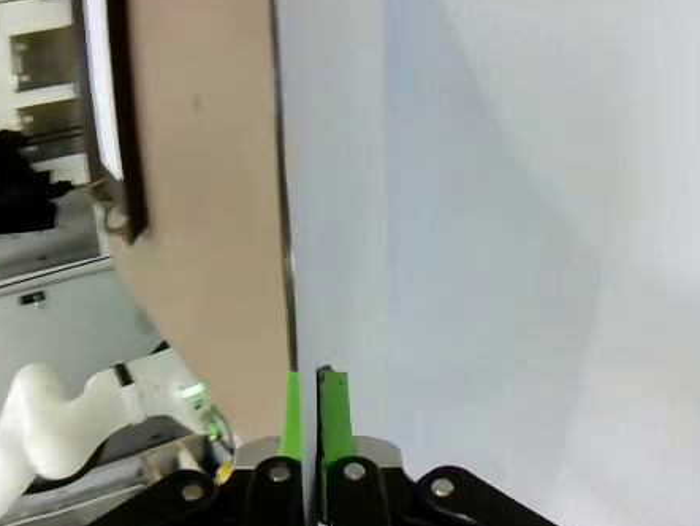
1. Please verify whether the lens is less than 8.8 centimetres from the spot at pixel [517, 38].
No
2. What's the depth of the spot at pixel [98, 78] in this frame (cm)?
It's roughly 77.6 centimetres from the lens.
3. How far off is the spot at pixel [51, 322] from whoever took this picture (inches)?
169.5 inches from the camera.
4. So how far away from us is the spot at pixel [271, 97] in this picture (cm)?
Somewhere near 35.5 centimetres.
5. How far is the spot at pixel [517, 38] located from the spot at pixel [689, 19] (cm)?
Around 6.7 centimetres, point to point.
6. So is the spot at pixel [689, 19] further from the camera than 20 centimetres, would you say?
No
